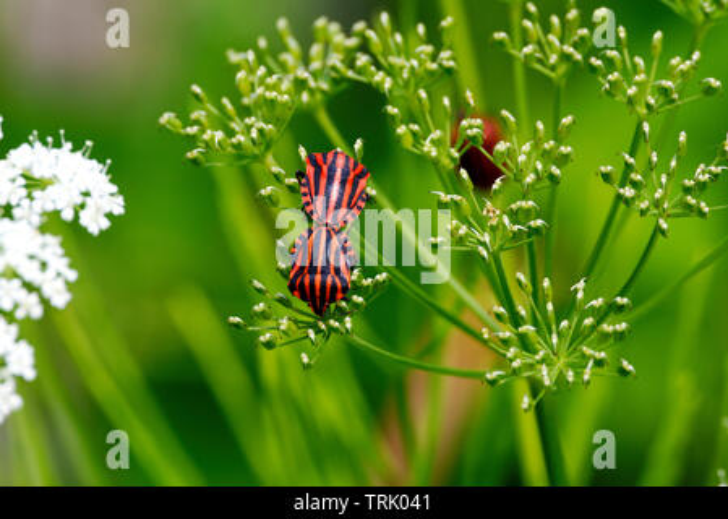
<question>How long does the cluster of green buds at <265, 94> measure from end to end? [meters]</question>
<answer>0.025 m</answer>
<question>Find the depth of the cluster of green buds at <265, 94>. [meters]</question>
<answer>0.149 m</answer>
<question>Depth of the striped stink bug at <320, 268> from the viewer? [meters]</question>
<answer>0.140 m</answer>
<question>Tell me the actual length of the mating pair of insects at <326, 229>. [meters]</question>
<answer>0.018 m</answer>
